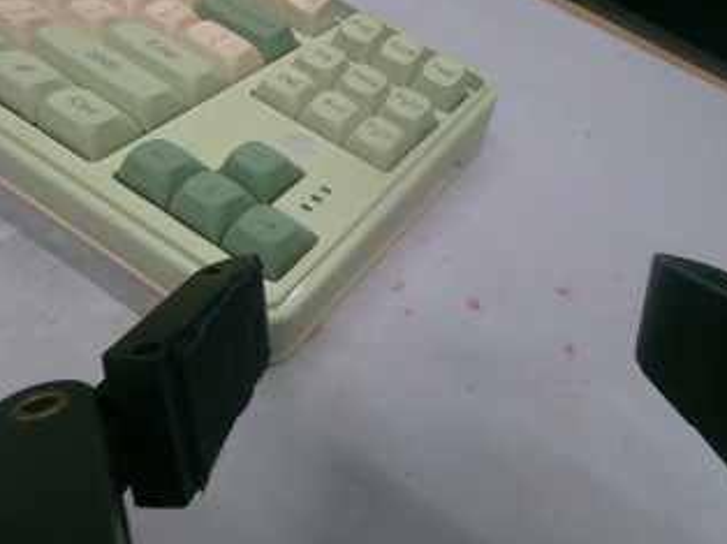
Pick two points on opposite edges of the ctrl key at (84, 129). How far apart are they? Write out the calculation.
True size ~ 1.6 cm
Edge pixels: (73, 147), (103, 101)
Apparent size = sqrt((103 - 73)**2 + (147 - 101)**2) = 55 px
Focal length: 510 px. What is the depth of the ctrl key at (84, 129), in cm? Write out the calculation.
Depth = focal length * true size / apparent size = 510 * 1.6 / 55 = 14.8 cm
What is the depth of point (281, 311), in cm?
13.1
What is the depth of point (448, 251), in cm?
19.1
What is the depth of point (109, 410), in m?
0.066
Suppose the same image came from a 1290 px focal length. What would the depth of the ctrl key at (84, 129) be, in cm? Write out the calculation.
Depth = focal length * true size / apparent size = 1290 * 1.6 / 55 = 37.5 cm
